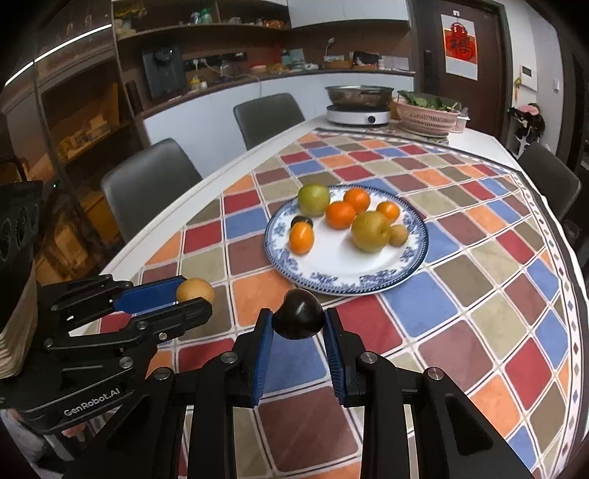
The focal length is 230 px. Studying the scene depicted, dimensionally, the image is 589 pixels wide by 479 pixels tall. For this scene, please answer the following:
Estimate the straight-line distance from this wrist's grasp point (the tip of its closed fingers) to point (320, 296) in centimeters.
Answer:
11.1

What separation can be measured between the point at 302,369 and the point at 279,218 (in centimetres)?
21.2

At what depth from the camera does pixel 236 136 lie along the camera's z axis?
1.137 m

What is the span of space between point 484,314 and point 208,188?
0.547m

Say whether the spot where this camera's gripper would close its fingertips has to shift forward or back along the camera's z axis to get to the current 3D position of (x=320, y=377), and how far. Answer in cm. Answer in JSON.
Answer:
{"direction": "forward", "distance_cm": 4.6}

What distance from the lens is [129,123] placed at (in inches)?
27.11

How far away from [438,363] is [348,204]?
221mm

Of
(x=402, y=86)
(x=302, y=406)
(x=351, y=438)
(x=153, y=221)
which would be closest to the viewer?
(x=351, y=438)

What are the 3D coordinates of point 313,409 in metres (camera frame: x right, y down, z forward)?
(0.013, 0.128, 0.156)

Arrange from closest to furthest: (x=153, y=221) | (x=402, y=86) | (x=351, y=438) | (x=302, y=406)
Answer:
(x=351, y=438), (x=302, y=406), (x=153, y=221), (x=402, y=86)

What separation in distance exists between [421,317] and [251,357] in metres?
0.188

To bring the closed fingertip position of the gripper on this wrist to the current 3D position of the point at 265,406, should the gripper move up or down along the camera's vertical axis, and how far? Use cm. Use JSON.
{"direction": "down", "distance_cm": 9.4}

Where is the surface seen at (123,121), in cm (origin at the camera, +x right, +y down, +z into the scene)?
(-78.3, -59.4, 66.2)

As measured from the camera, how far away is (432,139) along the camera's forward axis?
22.86 inches

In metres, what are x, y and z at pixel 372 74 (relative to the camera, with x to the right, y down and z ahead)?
(0.603, -1.445, 1.333)

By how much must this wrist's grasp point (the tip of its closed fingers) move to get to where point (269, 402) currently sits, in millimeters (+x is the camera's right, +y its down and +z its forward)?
(-25, 91, 35)

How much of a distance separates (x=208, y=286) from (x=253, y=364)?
79mm

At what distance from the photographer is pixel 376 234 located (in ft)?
0.790

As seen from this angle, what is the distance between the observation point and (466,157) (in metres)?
0.473

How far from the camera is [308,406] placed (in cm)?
15.8

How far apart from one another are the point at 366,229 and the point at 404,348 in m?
0.133

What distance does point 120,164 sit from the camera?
0.609 m

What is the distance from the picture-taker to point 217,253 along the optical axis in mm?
310

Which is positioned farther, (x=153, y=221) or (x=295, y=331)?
(x=153, y=221)

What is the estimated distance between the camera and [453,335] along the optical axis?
176 mm

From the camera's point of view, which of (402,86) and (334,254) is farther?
(402,86)

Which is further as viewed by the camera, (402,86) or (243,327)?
(402,86)
